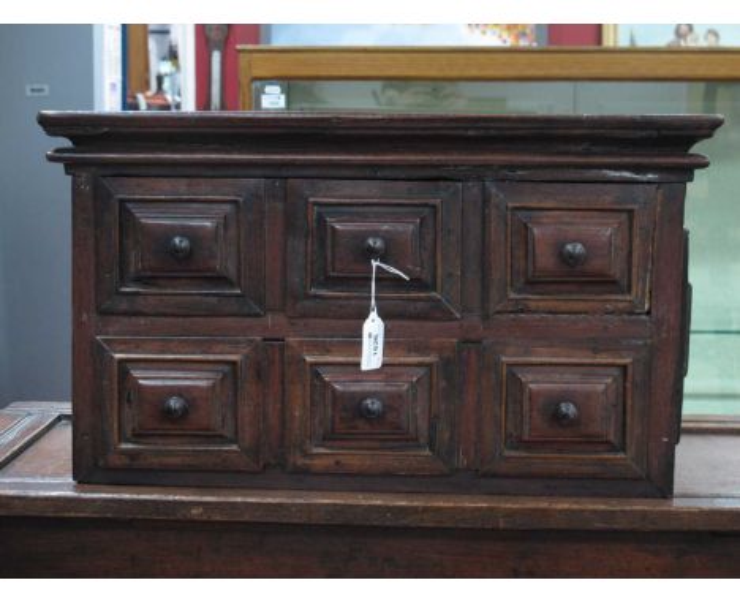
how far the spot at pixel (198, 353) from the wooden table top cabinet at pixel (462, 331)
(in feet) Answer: 0.7 ft
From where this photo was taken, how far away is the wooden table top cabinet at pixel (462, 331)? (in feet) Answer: 4.1 ft
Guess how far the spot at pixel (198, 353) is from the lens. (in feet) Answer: 4.1 ft
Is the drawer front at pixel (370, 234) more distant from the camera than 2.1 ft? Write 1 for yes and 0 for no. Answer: 1
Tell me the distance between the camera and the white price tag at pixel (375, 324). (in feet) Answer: 4.1 ft
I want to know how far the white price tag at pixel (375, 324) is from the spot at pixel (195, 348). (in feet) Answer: 0.5 ft
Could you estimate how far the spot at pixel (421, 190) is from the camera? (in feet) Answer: 4.1 ft
